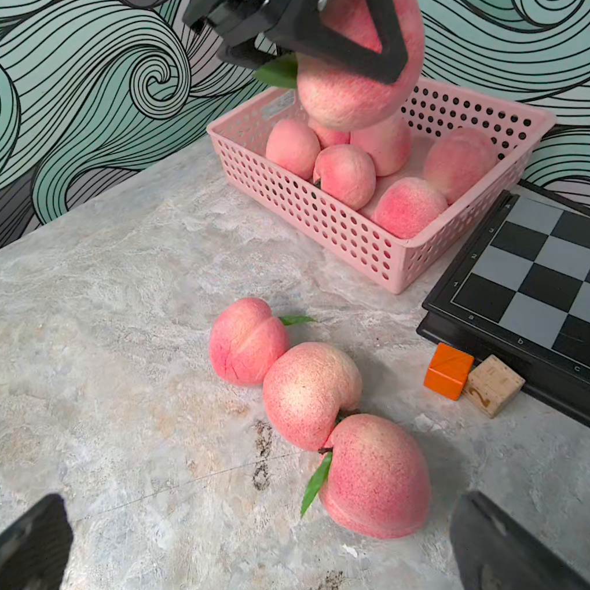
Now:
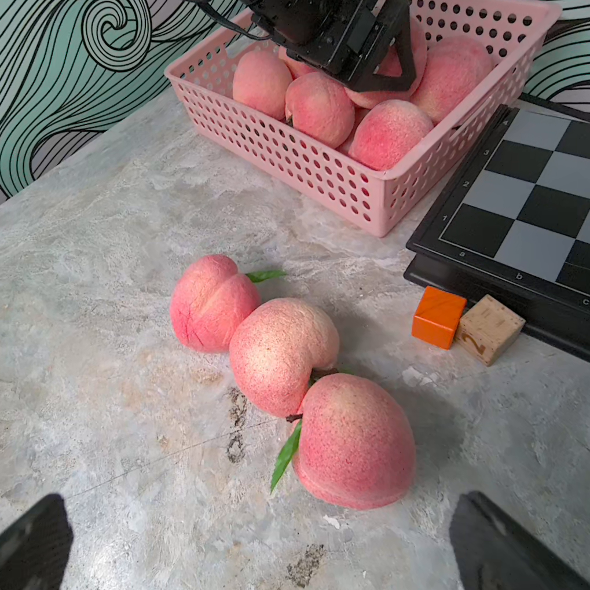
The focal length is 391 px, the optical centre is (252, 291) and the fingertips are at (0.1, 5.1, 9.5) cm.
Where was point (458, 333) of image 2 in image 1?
[466, 387]
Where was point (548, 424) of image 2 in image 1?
[543, 474]
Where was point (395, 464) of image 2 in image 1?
[415, 497]
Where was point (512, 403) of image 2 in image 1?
[512, 453]
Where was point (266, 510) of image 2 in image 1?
[289, 537]
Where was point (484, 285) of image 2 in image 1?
[489, 346]
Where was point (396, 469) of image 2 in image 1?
[415, 503]
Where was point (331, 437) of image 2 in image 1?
[361, 469]
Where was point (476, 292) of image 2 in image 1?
[481, 351]
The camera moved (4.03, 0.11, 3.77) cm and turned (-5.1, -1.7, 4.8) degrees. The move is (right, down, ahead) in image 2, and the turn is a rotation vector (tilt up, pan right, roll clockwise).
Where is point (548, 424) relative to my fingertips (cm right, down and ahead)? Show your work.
In image 1: (543, 474)
Lens distortion: small
With the camera's turn undone = (543, 474) rotated by (5.1, 1.7, -4.8) degrees = (564, 412)
Disparity in x = 564 - 548 = 16 px
Pixels from centre = 564 - 252 = 312 px
Depth = (focal length * move right - pixels from centre * move ahead) / disparity = (391 * 4.03 - 312 * 3.77) / 16 = (1575.73 - 1176.24) / 16 = 399.49 / 16 = 25.0 cm
Right of the camera ≈ 18.9 cm
Down from the camera ≈ 8.0 cm
From the fingertips = (right, down, depth) - fingertips = (18.9, 8.0, 25.0) - (0.1, 5.1, 9.5) = (18.8, 2.9, 15.5) cm
Between the fingers? no
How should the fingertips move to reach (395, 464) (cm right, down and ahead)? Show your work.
In image 1: (415, 497)
Lens distortion: small
With the camera's turn undone = (415, 497) rotated by (5.1, 1.7, -4.8) degrees = (437, 443)
Disparity in x = 437 - 395 = 42 px
Pixels from centre = 437 - 252 = 185 px
Depth = (focal length * move right - pixels from centre * move ahead) / disparity = (391 * 4.03 - 185 * 3.77) / 42 = (1575.73 - 697.45) / 42 = 878.28 / 42 = 20.9 cm
Right of the camera ≈ 7.6 cm
Down from the camera ≈ 8.6 cm
From the fingertips = (right, down, depth) - fingertips = (7.6, 8.6, 20.9) - (0.1, 5.1, 9.5) = (7.5, 3.5, 11.4) cm
Between the fingers? no
